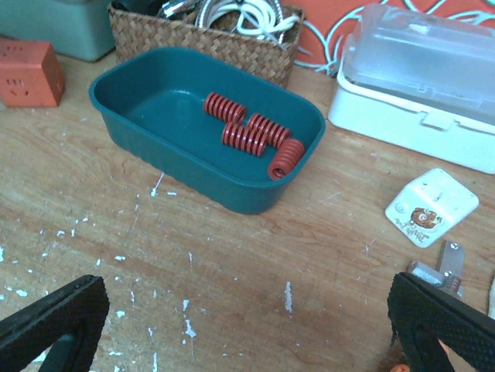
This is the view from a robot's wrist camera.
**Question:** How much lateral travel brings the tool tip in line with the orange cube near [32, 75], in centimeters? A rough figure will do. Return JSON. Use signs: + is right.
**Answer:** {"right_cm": -25}

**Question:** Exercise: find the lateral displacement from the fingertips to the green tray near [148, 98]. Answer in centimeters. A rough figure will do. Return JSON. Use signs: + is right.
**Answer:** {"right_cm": -14}

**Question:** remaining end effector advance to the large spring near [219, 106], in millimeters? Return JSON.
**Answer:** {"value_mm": 324}

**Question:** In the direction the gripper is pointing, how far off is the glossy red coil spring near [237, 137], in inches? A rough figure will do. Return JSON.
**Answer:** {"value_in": 11}

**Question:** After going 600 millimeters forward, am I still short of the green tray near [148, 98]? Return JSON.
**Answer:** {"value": false}

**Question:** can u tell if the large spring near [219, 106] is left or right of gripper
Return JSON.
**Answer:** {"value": "left"}

